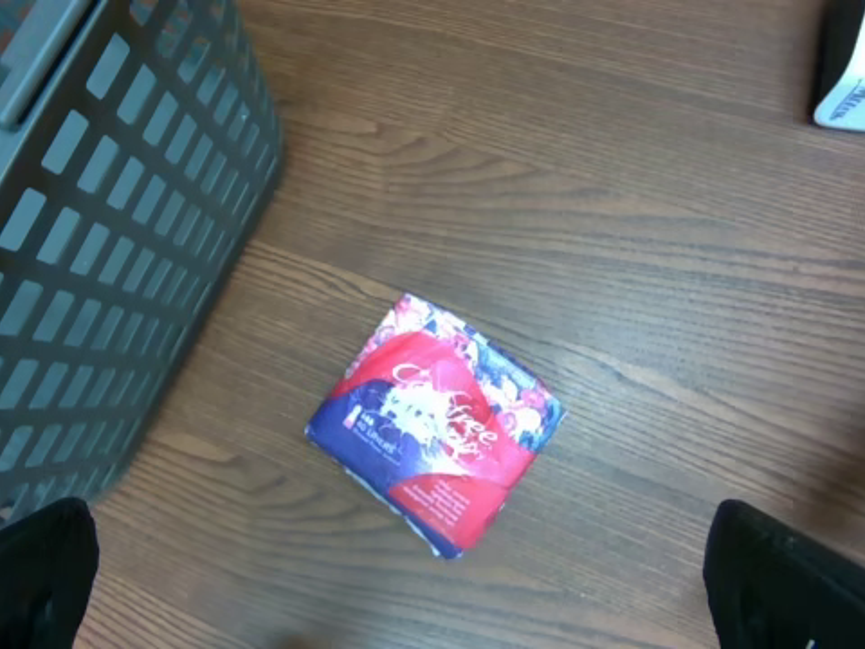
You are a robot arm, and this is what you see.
left/right shift for the snack bag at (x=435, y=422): Right 3 cm.
forward gripper travel left to the snack bag: 23 cm.
